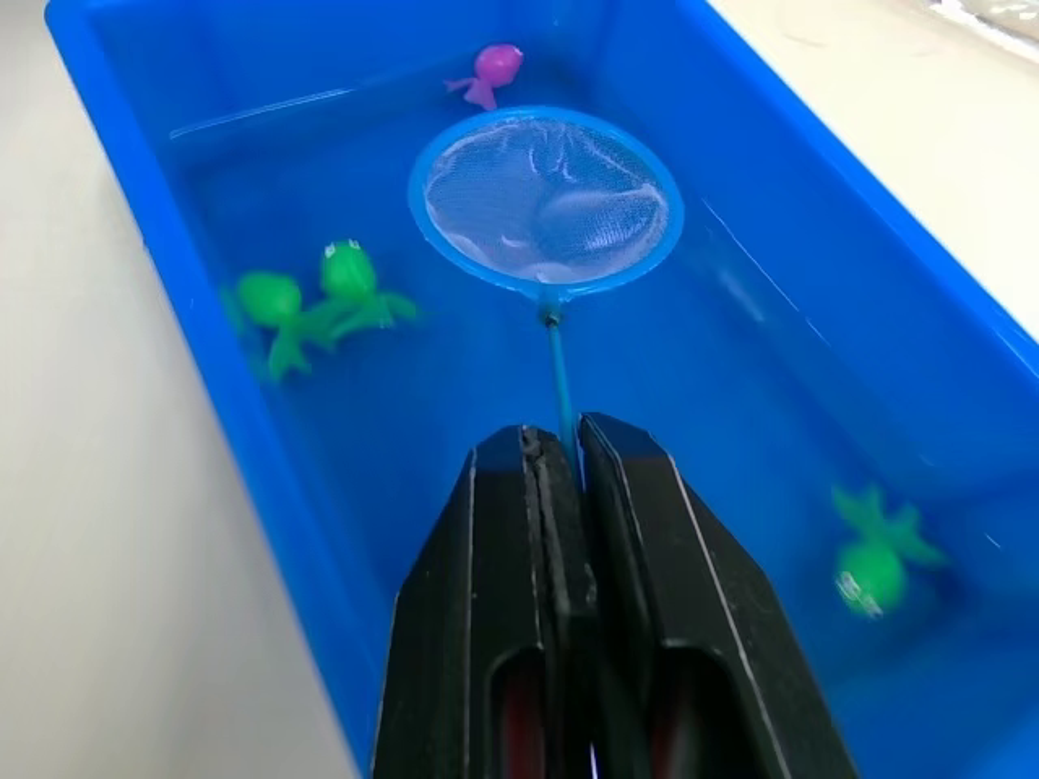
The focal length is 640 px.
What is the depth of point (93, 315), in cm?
21.3
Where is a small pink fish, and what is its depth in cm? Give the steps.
Pixel: (499, 60)
Opposite edges: (467, 99), (501, 44)
Apparent span = √((501 - 467)² + (99 - 44)²) = 65 px
True span ≈ 2.5 cm
Distance = focal length · true span / apparent span = 640 · 2.5 / 65 = 24.6 cm
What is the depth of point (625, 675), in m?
0.062
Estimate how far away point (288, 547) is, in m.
0.122
